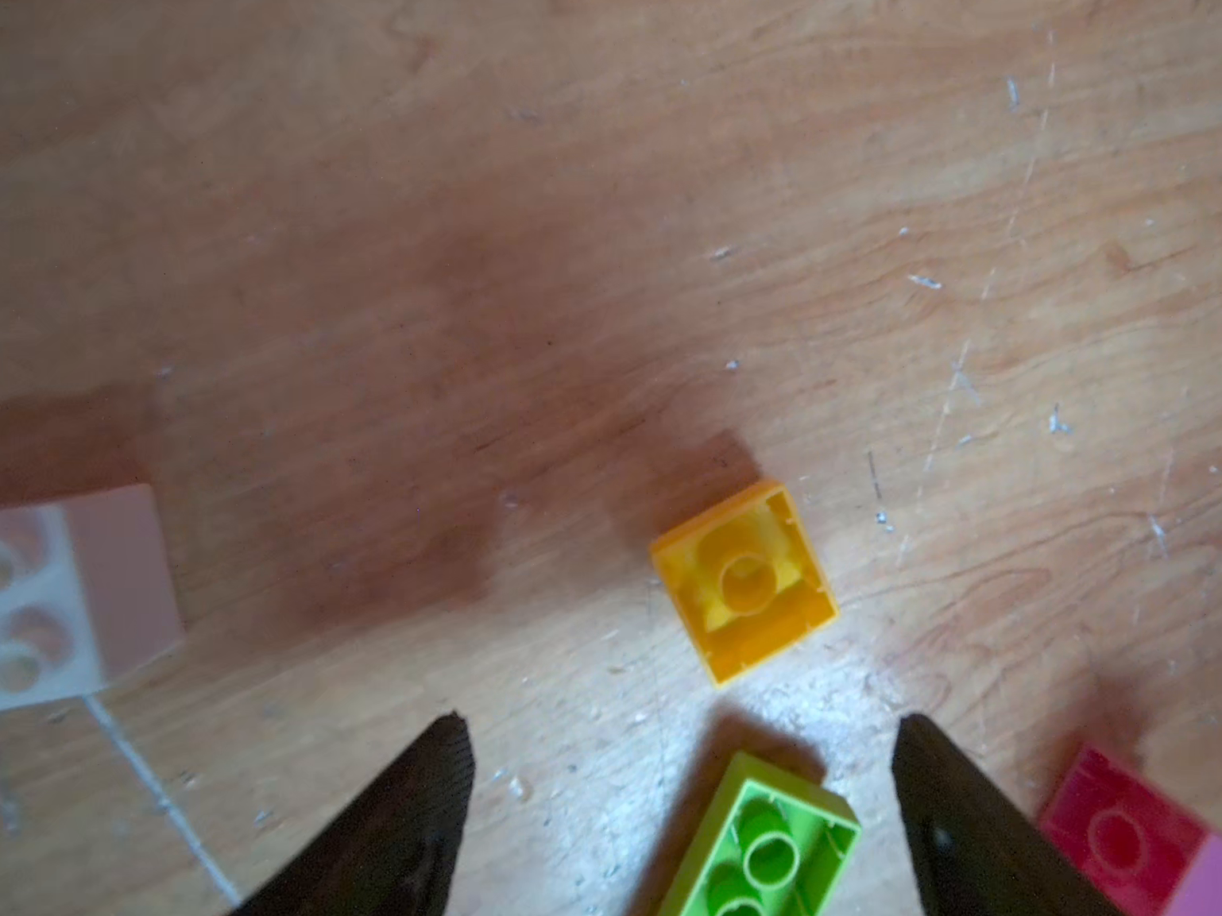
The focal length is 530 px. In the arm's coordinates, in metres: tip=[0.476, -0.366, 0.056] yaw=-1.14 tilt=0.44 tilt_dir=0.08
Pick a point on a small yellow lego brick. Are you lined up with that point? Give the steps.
Small yellow lego brick: pixel (736, 565)
Spot straight below the gripper: (658, 658)
Offset right in the image: about 0.016 m
Offset up in the image: about 0.023 m
Image right, in the arm's axes = (cos(yaw), sin(yaw)) = (cos(-1.14), sin(-1.14)) = (0.418, -0.909)
Image up, in the arm's axes = (-sin(yaw), cos(yaw)) = (0.909, 0.418)
Move = offset right * image right + offset up * image up = 0.016 * (0.418, -0.909) + 0.023 * (0.909, 0.418) = (0.028, -0.005) m
Target = tip + move = (0.476, -0.366) + (0.028, -0.005) = (0.504, -0.371) m
Distance to move = sqrt(0.028^2 + (-0.005)^2) = 0.028 m
Lined up (within 0.02 m)? 0.028 >= 0.02, so no
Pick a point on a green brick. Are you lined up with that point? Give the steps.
Green brick: pixel (774, 843)
Spot straight below the gripper: (658, 658)
Offset right in the image: about 0.027 m
Offset up in the image: about -0.042 m
Image right, in the arm's axes = (cos(yaw), sin(yaw)) = (cos(-1.14), sin(-1.14)) = (0.418, -0.909)
Image up, in the arm's axes = (-sin(yaw), cos(yaw)) = (0.909, 0.418)
Move = offset right * image right + offset up * image up = 0.027 * (0.418, -0.909) + (-0.042) * (0.909, 0.418) = (-0.027, -0.042) m
Target = tip + move = (0.476, -0.366) + (-0.027, -0.042) = (0.449, -0.408) m
Distance to move = sqrt((-0.027)^2 + (-0.042)^2) = 0.050 m
Lined up (within 0.02 m)? 0.050 >= 0.02, so no
